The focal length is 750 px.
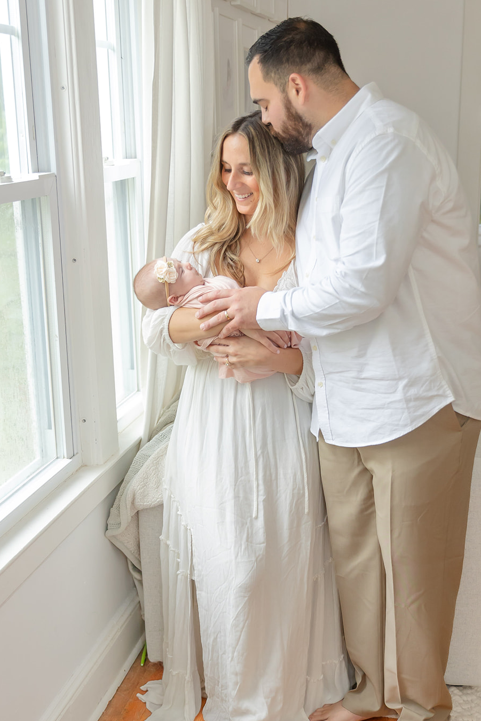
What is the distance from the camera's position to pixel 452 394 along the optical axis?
178 cm

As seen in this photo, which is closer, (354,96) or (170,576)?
(354,96)

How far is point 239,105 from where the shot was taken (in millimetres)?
3046

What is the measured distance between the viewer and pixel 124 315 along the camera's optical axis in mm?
2532

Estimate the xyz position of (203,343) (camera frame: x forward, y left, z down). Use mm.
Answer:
(1941, 95, -43)

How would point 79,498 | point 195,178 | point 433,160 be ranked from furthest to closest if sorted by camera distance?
point 195,178 → point 79,498 → point 433,160

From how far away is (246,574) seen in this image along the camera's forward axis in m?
1.94

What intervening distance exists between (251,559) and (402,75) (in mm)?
3537

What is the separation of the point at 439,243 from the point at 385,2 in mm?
3298

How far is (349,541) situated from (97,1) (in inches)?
67.5

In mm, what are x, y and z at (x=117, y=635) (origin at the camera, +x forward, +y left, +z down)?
(2240, 371, 826)

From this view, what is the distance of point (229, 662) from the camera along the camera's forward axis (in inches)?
77.5

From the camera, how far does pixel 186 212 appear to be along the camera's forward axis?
234 centimetres

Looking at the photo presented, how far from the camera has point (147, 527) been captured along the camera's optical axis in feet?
7.30

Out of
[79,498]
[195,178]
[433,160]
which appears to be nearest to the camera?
[433,160]

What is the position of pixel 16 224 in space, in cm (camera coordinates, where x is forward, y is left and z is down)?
(178, 53, -32)

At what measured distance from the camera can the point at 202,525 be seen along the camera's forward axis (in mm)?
2004

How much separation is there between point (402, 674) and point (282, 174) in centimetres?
135

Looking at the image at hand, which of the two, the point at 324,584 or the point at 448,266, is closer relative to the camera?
the point at 448,266

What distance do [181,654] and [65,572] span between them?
431 millimetres

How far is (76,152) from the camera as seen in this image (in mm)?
1889

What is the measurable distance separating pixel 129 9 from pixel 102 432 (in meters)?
1.34

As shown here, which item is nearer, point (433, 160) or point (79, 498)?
point (433, 160)
